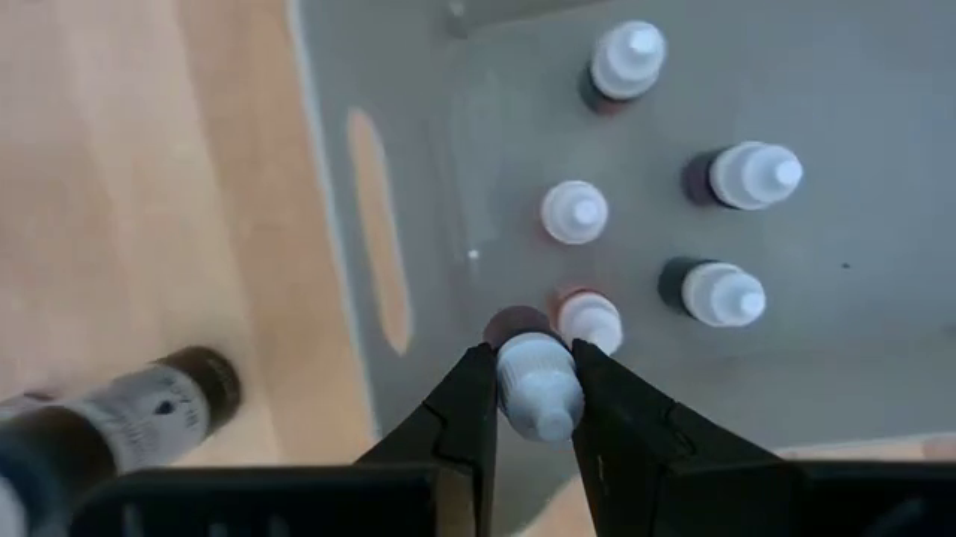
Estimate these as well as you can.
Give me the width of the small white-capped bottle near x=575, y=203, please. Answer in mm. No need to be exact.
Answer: About 21 millimetres.
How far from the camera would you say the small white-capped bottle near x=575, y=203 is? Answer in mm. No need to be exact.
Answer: About 146 millimetres.
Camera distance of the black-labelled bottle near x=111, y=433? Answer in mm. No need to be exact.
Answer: About 130 millimetres.
